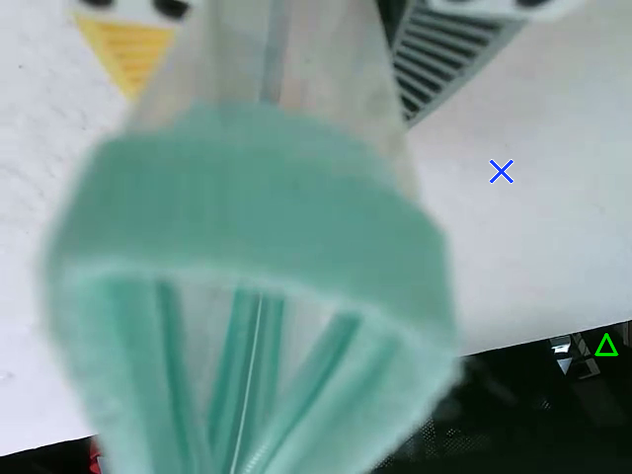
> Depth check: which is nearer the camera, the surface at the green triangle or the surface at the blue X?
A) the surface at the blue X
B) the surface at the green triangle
A
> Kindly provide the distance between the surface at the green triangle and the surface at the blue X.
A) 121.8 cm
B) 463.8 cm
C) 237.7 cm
A
